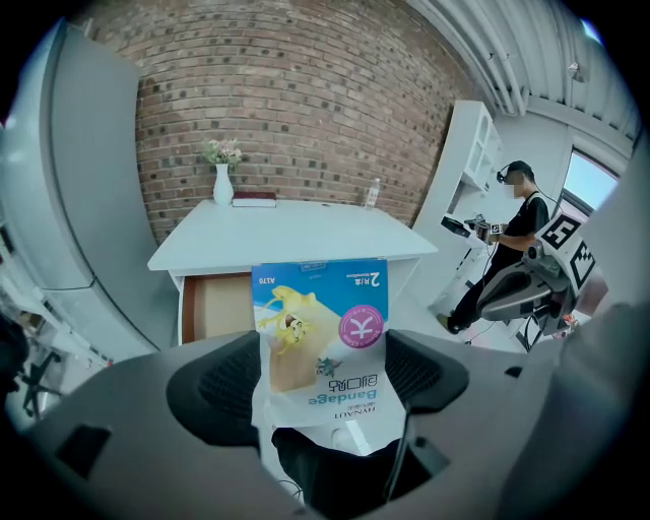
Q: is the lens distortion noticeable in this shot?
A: Yes, it's a strong fisheye view with dark, rounded corners.
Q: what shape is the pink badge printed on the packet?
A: It's a circle.
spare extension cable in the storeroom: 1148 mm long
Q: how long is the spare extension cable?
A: 1148 mm
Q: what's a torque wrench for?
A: It tightens a bolt or nut to a set torque so it isn't over- or under-tightened.
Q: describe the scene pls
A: A gripper holds a blue and white packet in front of a white desk with an open drawer, with a brick wall behind and a person standing off to the right.
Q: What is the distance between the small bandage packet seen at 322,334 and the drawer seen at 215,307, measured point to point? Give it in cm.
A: 66.9 centimeters.
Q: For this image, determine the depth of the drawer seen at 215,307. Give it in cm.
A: 54.7 centimeters.
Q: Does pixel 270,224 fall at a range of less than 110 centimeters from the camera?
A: Yes.
